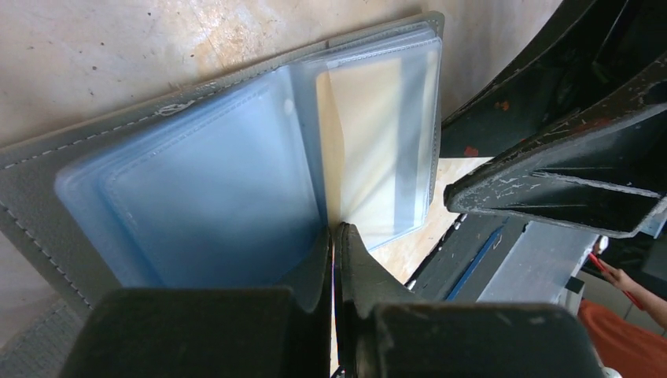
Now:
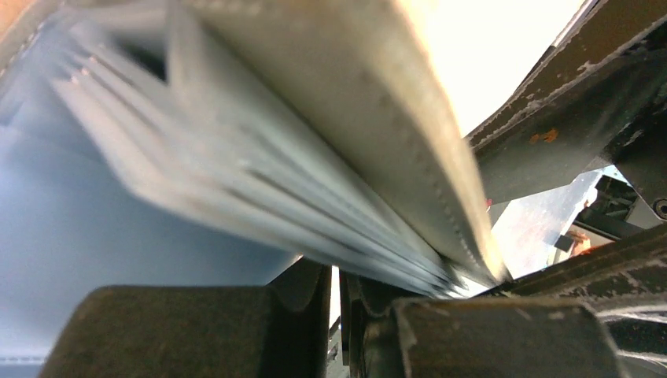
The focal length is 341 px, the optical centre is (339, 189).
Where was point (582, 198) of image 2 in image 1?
[591, 240]
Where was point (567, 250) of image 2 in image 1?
[578, 292]
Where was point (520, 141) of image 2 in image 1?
moved
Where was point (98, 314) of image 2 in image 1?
on the gripper
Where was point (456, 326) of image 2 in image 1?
on the gripper
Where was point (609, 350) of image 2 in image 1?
on the gripper
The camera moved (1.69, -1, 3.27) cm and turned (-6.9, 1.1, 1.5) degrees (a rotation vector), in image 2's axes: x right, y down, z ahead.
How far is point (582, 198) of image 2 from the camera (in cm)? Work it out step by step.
In image 1: (591, 240)
Lens distortion: small
Corrected for the turn = (591, 240) rotated by (6.9, -1.1, -1.5) degrees = (579, 192)
Parallax in y = 192 - 198 = -6 px, too small to triangulate
Estimated depth ≈ 66.2 cm
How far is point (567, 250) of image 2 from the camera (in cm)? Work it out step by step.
In image 1: (578, 292)
Lens distortion: small
Corrected for the turn = (578, 292) rotated by (6.9, -1.1, -1.5) degrees = (564, 242)
Parallax in y = 242 - 250 = -8 px, too small to triangulate
Estimated depth ≈ 63.9 cm
